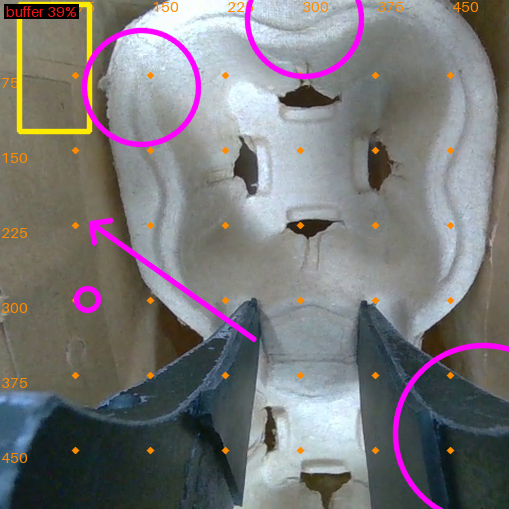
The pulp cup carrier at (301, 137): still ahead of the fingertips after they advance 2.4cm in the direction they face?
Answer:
yes
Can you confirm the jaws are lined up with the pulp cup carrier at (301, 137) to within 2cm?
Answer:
no
